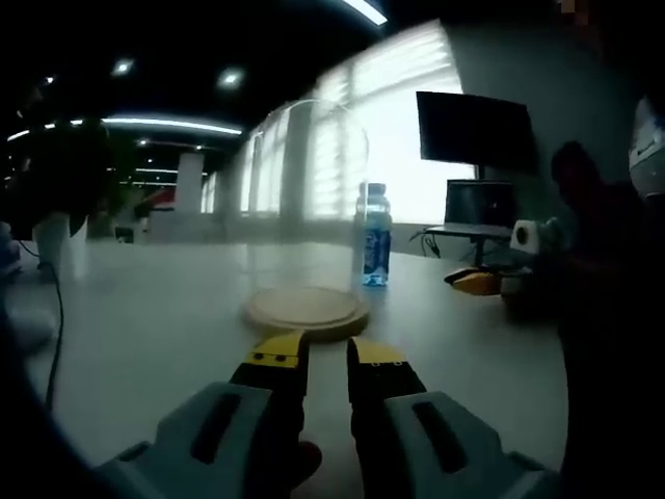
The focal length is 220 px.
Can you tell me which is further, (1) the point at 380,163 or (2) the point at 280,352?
(1) the point at 380,163

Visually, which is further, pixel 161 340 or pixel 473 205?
pixel 473 205

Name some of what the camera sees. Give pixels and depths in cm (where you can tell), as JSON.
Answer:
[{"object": "dark monitor", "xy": [476, 131], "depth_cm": 79.2}, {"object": "dome", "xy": [309, 192]}, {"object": "laptop", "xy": [480, 203], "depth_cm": 92.2}, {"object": "cable", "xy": [60, 316]}, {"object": "bottle", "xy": [376, 236], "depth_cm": 44.2}]

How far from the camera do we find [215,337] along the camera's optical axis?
0.207 metres

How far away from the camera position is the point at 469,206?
967mm

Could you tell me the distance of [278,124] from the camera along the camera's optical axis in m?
0.208

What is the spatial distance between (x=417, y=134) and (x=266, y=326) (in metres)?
1.576

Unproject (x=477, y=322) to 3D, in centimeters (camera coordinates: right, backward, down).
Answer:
(20.5, -26.7, 11.7)

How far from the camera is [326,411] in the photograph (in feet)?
0.405

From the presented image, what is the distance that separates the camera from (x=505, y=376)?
13.4cm

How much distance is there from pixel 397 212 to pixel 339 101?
1365 mm

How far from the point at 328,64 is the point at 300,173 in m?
2.810

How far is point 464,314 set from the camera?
30.3 centimetres

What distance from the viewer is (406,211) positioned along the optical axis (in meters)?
1.497

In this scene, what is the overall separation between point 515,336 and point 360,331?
0.711 ft

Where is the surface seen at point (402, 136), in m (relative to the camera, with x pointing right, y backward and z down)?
(0.470, -1.465, -0.803)

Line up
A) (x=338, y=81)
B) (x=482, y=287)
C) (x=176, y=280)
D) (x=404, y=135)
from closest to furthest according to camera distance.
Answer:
(x=482, y=287), (x=176, y=280), (x=404, y=135), (x=338, y=81)

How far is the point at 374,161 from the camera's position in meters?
1.680
